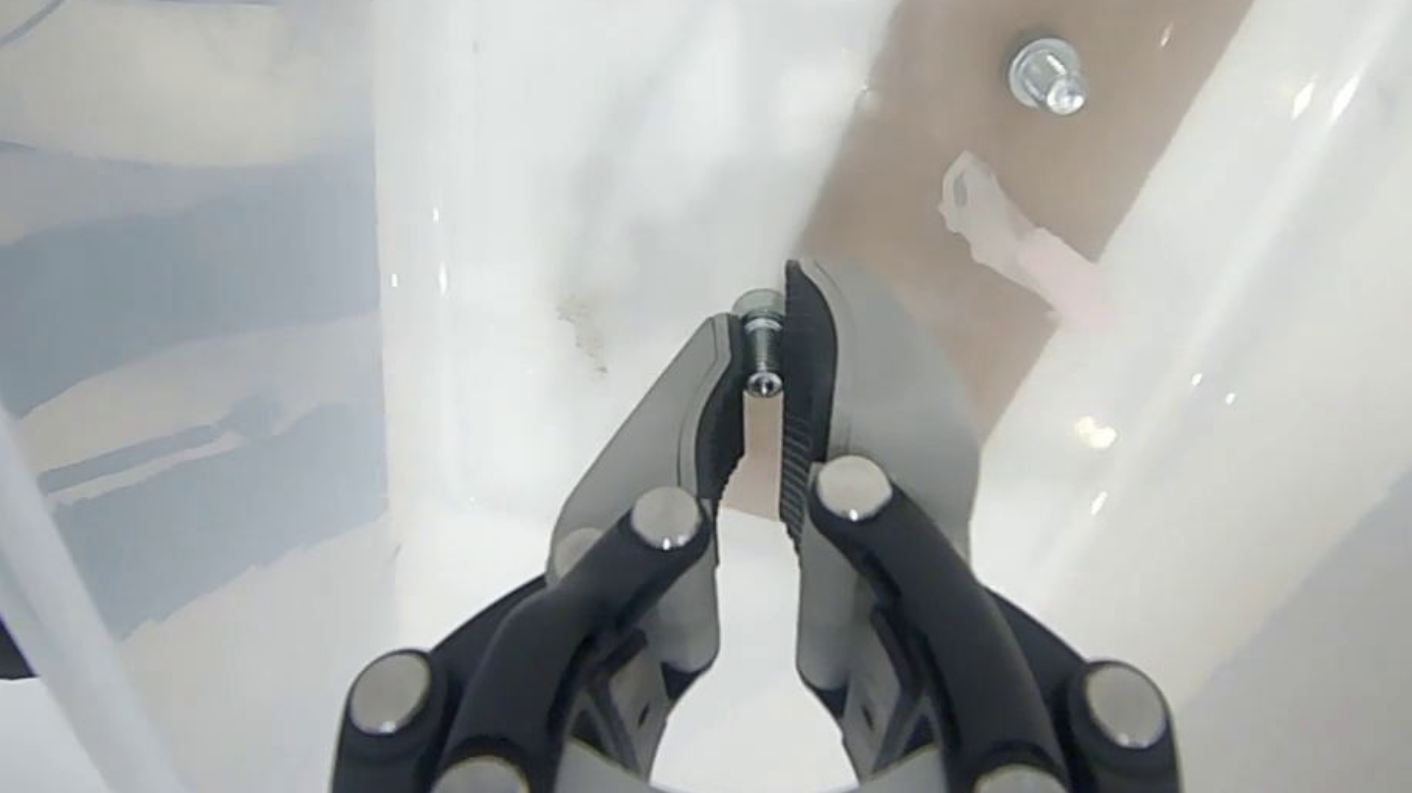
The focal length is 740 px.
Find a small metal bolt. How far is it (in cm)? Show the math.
Pixel: (761, 312)
Edge pixels: (757, 290), (757, 397)
Apparent size = 397 - 290 = 107 px
Actual size: about 1.9 cm
Depth = focal length * actual size / apparent size = 740 * 1.9 / 107 = 13.1 cm
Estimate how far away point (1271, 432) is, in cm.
17.8
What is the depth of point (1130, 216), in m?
0.151
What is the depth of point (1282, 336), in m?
0.164
